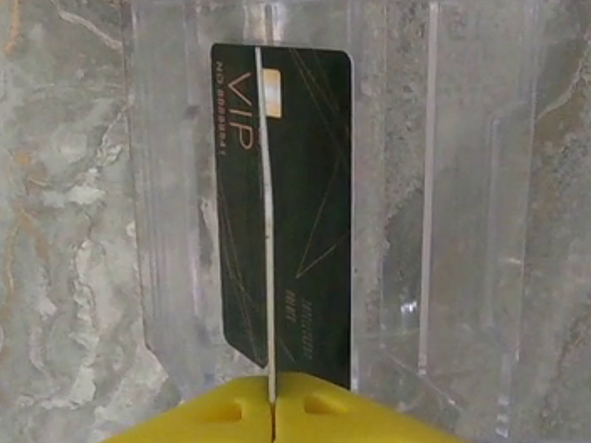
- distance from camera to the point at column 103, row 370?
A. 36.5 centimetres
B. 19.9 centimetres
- B.
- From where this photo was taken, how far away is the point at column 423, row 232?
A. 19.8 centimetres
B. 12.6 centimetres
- A.
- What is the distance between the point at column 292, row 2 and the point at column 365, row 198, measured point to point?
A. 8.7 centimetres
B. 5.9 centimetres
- B.
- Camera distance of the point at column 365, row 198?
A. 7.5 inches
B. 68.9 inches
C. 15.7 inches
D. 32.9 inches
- A.
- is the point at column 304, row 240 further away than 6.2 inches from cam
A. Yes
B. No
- B.
